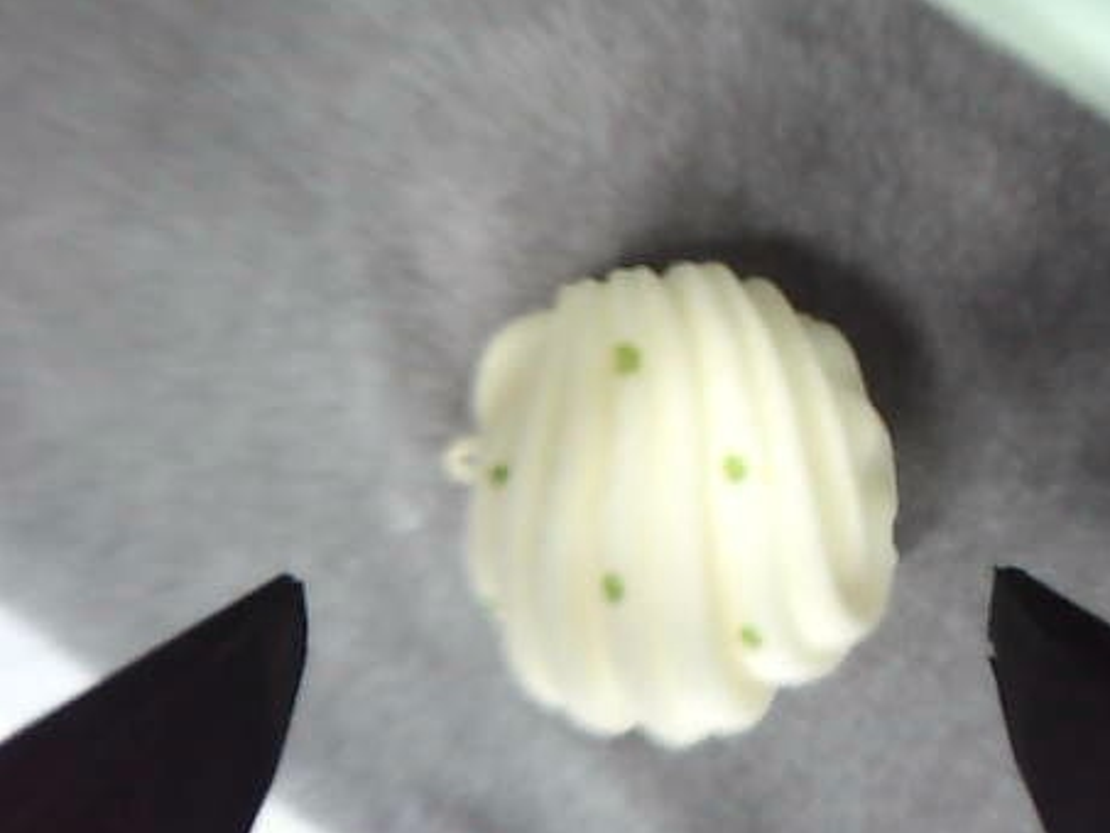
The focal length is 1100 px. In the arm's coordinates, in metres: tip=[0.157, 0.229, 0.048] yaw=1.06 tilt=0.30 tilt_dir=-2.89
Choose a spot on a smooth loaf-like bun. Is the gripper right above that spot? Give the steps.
Smooth loaf-like bun: at (677, 464)
Spot straight below the gripper: (653, 609)
Error right in the image ≈ 0.003 m
Error up in the image ≈ 0.018 m
Image right, in the arm's axes = (cos(yaw), sin(yaw)) = (cos(1.06), sin(1.06)) = (0.489, 0.872)
Image up, in the arm's axes = (-sin(yaw), cos(yaw)) = (-0.872, 0.489)
Move = error right × image right + error up × image up = 0.003 × (0.489, 0.872) + 0.018 × (-0.872, 0.489) = (-0.014, 0.011) m
Target = tip + move = (0.157, 0.229) + (-0.014, 0.011) = (0.143, 0.240) m
Distance to move = √((-0.014)² + 0.011²) = 0.018 m
Lined up (within 0.02 m)? 0.018 < 0.02, so yes
